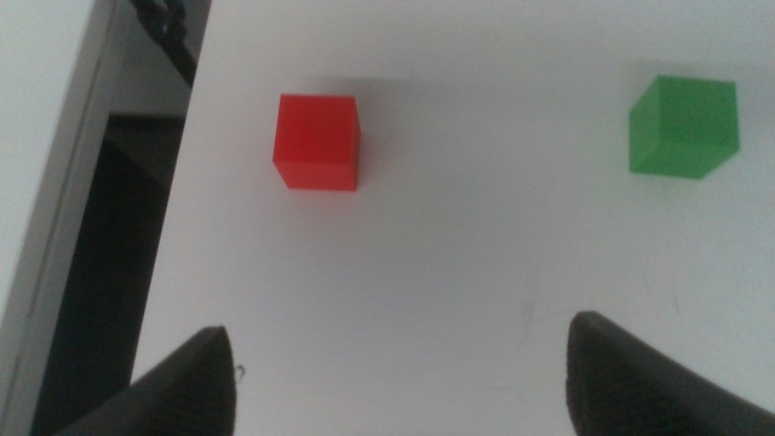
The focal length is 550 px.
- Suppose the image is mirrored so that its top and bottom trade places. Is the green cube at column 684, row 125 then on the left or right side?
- right
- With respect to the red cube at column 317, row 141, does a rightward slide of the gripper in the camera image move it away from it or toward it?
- away from it
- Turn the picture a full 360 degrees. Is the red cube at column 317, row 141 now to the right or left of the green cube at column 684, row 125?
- left
